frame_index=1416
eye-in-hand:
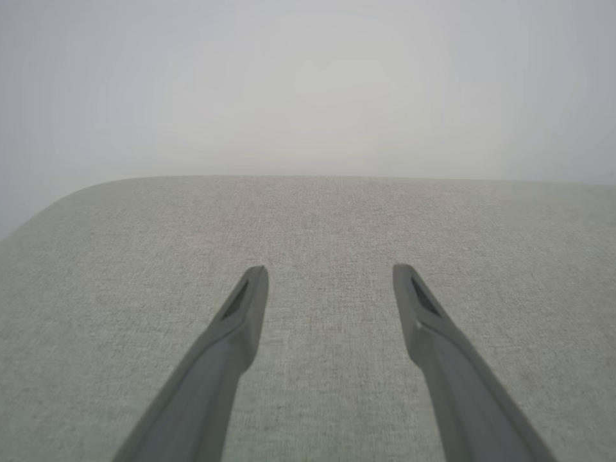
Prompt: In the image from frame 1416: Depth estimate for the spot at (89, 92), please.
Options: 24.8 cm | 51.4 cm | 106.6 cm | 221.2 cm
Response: 51.4 cm

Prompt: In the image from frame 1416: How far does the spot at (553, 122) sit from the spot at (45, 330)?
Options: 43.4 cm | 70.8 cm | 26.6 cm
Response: 70.8 cm

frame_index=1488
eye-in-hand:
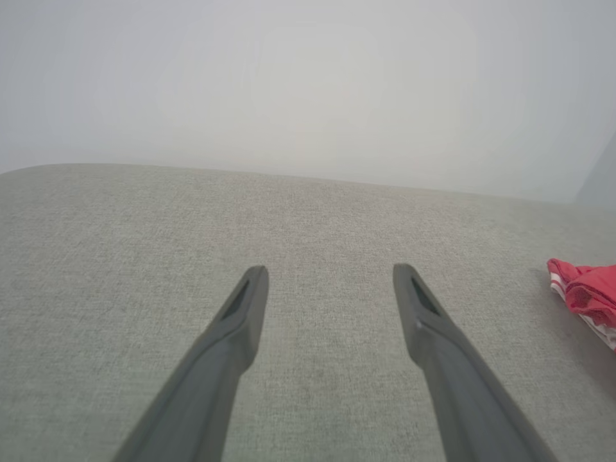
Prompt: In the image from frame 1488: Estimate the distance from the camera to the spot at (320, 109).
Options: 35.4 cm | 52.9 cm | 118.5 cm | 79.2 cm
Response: 52.9 cm

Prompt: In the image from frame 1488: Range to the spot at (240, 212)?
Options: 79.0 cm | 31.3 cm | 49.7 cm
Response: 31.3 cm

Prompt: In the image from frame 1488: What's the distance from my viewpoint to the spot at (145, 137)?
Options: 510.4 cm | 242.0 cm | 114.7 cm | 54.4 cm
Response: 54.4 cm

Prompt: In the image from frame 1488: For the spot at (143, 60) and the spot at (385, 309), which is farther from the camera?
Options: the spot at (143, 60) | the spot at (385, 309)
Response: the spot at (143, 60)

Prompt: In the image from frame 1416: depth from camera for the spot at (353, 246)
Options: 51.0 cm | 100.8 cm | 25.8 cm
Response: 25.8 cm

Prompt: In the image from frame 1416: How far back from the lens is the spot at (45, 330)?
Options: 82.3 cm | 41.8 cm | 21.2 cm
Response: 21.2 cm

